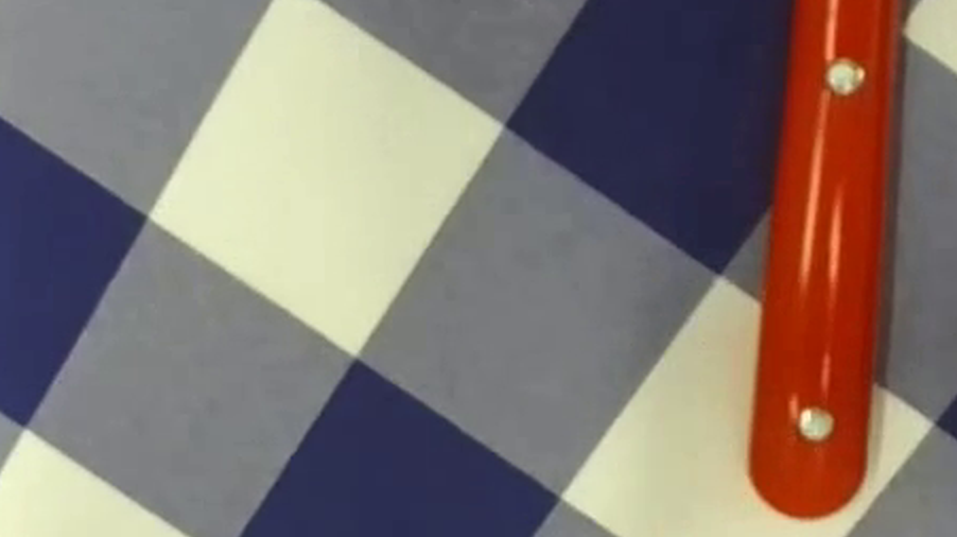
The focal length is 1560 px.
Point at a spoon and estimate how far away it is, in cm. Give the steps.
Position in the image: (849, 109)
Opposite edges: (784, 107), (898, 116)
Span in pixels = sqrt((898 - 784)^2 + (116 - 107)^2) = 114 px
Real span ≈ 1.6 cm
Depth = focal length * real span / span in pixels = 1560 * 1.6 / 114 = 21.9 cm
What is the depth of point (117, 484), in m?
0.272
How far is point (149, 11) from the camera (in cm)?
24.9
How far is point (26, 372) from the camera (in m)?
0.269
